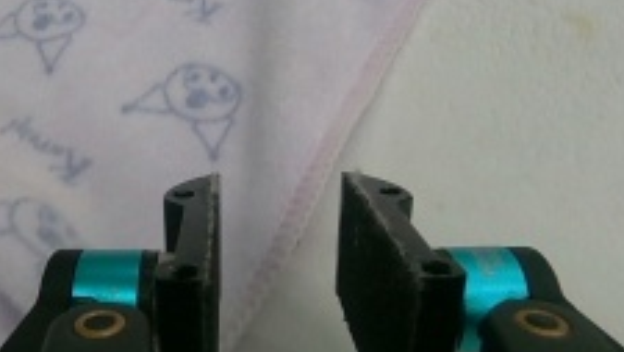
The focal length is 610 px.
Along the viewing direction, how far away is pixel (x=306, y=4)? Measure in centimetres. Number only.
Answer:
17.1
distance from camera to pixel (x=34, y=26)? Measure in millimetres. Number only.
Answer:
159
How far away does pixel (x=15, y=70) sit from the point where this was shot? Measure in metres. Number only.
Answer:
0.150
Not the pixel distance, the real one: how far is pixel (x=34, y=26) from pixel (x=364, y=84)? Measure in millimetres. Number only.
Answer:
91
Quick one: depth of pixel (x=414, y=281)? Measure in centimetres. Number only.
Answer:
7.5
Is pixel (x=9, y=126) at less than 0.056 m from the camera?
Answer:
No
